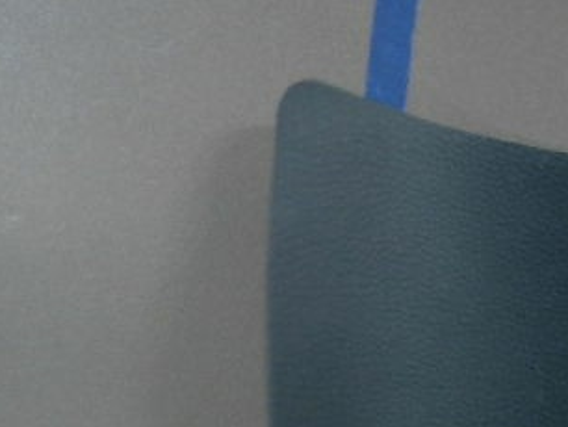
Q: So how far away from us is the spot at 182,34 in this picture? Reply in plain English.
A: In this image, the depth of the spot at 182,34 is roughly 20.9 cm.
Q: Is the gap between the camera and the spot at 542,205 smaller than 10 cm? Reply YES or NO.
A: NO
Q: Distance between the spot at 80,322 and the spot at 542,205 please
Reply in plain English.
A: The estimated distance from the spot at 542,205 to the spot at 80,322 is 11.6 cm.
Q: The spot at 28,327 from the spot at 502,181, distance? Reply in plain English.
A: Measured point to point, the spot at 28,327 and the spot at 502,181 are 12.2 cm apart.
